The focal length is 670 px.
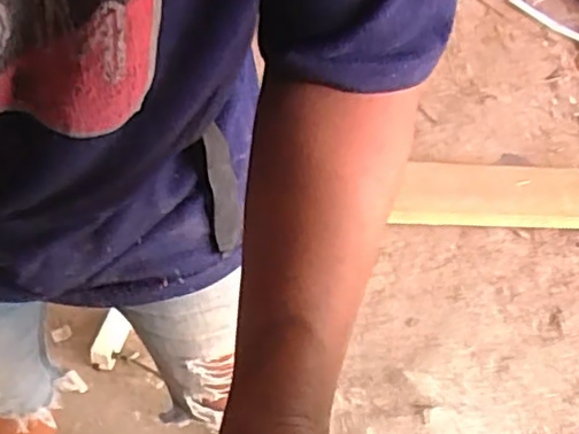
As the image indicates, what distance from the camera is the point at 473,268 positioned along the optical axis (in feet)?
6.03

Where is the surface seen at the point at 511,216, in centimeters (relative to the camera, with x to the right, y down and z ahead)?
(67.7, 0.4, 201.6)

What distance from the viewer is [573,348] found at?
1.61m

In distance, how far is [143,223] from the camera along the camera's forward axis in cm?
55.1

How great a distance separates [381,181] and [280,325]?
0.10 meters

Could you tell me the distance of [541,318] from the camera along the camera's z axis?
1647mm

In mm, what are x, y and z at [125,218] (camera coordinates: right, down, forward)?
(-128, 4, 543)

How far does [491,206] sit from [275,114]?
5.852 feet

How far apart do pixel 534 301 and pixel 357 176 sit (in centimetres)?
147.5

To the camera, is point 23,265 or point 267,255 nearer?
point 267,255

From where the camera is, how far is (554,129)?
7.561 ft

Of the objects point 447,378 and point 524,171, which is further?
point 524,171

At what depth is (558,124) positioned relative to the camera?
2.36m

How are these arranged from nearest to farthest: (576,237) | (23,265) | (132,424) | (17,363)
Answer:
1. (23,265)
2. (17,363)
3. (132,424)
4. (576,237)

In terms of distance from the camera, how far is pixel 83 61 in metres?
0.31

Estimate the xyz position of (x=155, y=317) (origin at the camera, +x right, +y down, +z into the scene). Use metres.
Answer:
(-0.124, 0.096, 0.630)

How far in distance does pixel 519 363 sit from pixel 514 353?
3.3cm

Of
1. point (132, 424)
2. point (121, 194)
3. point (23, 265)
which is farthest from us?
point (132, 424)

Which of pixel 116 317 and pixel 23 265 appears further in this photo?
pixel 116 317

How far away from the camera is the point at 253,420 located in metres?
0.29

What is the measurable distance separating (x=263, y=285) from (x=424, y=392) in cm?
117.7

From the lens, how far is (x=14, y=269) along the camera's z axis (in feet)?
1.74
